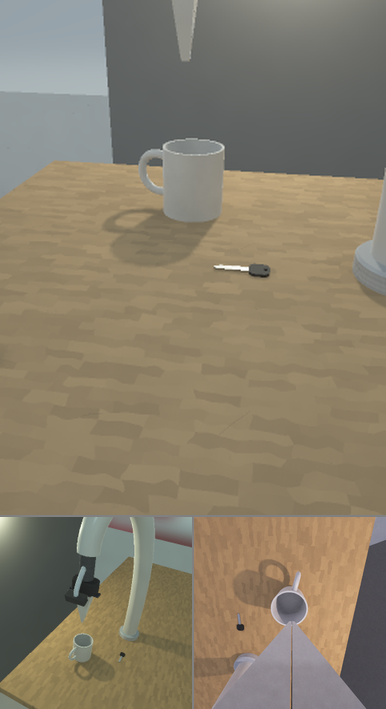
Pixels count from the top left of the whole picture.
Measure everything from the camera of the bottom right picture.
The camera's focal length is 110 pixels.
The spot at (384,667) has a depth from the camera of 23.7 in.
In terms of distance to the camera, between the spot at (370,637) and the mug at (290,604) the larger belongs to the spot at (370,637).
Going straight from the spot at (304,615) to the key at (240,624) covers 7.8 in.
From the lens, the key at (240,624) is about 12.4 in away.
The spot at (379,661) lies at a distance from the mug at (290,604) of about 27.1 in.
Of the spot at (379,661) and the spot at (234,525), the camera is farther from the spot at (379,661).
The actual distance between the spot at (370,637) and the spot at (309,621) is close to 24.9 in.
